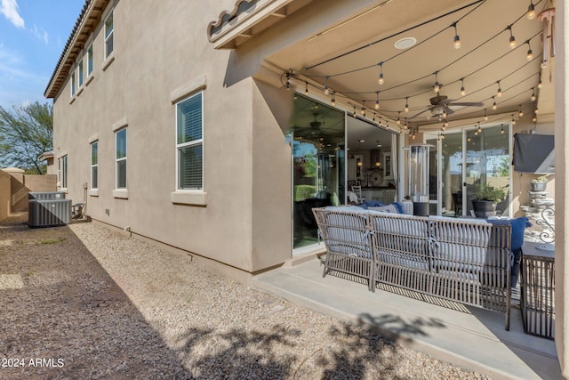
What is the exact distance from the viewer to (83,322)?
275 centimetres

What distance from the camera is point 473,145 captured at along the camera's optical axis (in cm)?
762

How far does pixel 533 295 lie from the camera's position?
2.25m

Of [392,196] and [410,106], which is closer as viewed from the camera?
[410,106]

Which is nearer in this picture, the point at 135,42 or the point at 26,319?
the point at 26,319

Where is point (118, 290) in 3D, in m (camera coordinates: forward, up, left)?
(3.62, -1.31, 2.17)

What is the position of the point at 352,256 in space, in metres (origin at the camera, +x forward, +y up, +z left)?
(3.37, -0.81, -0.83)

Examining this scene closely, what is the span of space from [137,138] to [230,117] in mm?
3573

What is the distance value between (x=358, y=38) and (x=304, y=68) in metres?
1.15

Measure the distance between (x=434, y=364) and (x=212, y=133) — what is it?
12.3 feet

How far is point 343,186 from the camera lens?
5.57 meters

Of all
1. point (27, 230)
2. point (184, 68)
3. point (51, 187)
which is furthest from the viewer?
point (51, 187)

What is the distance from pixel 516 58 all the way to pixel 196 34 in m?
4.98

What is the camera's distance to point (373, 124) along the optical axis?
7207mm

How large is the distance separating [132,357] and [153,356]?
16cm

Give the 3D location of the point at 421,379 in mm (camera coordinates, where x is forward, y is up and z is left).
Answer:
(1883, -1287, -934)

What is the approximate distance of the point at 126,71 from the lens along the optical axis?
6.75 meters

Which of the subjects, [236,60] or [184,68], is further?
[184,68]

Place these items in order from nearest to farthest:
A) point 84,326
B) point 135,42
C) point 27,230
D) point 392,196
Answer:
point 84,326 → point 135,42 → point 27,230 → point 392,196

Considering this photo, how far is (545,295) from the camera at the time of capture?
2199 millimetres

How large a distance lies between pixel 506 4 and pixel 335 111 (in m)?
2.83

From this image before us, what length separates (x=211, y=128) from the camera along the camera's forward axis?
4219 millimetres

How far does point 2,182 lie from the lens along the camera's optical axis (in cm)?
1041
